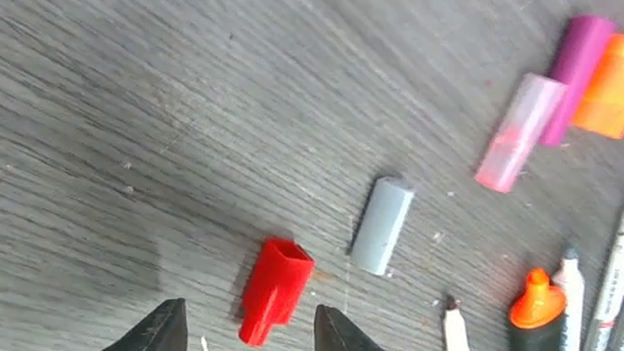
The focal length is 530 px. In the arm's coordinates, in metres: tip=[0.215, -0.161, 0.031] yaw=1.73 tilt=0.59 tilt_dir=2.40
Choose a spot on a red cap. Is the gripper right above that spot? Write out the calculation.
Red cap: pixel (284, 265)
Going straight down, the gripper lands at: (221, 282)
Offset right in the image: about 0.015 m
Offset up in the image: about 0.009 m
Image right, in the arm's axes = (cos(yaw), sin(yaw)) = (cos(1.73), sin(1.73)) = (-0.159, 0.987)
Image up, in the arm's axes = (-sin(yaw), cos(yaw)) = (-0.987, -0.159)
Move = offset right * image right + offset up * image up = 0.015 * (-0.159, 0.987) + 0.009 * (-0.987, -0.159) = (-0.011, 0.013) m
Goal = tip + move = (0.215, -0.161) + (-0.011, 0.013) = (0.204, -0.148) m
Length of the move = sqrt((-0.011)^2 + 0.013^2) = 0.017 m
Lined up (within 0.02 m)? 0.017 < 0.02, so yes
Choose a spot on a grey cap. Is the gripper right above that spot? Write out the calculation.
Grey cap: pixel (389, 200)
Going straight down, the gripper lands at: (221, 282)
Offset right in the image: about 0.054 m
Offset up in the image: about 0.021 m
Image right, in the arm's axes = (cos(yaw), sin(yaw)) = (cos(1.73), sin(1.73)) = (-0.159, 0.987)
Image up, in the arm's axes = (-sin(yaw), cos(yaw)) = (-0.987, -0.159)
Move = offset right * image right + offset up * image up = 0.054 * (-0.159, 0.987) + 0.021 * (-0.987, -0.159) = (-0.029, 0.050) m
Goal = tip + move = (0.215, -0.161) + (-0.029, 0.050) = (0.186, -0.111) m
Length of the move = sqrt((-0.029)^2 + 0.050^2) = 0.058 m
Lined up (within 0.02 m)? 0.058 >= 0.02, so no
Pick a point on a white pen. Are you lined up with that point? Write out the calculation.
White pen: pixel (623, 257)
Going straight down, the gripper lands at: (221, 282)
Offset right in the image: about 0.204 m
Offset up in the image: about -0.038 m (as if seen from straight overhead; perspective puts the point's pixel above the landing spot)
Image right, in the arm's axes = (cos(yaw), sin(yaw)) = (cos(1.73), sin(1.73)) = (-0.159, 0.987)
Image up, in the arm's axes = (-sin(yaw), cos(yaw)) = (-0.987, -0.159)
Move = offset right * image right + offset up * image up = 0.204 * (-0.159, 0.987) + (-0.038) * (-0.987, -0.159) = (0.005, 0.207) m
Goal = tip + move = (0.215, -0.161) + (0.005, 0.207) = (0.220, 0.046) m
Length of the move = sqrt(0.005^2 + 0.207^2) = 0.207 m
Lined up (within 0.02 m)? 0.207 >= 0.02, so no
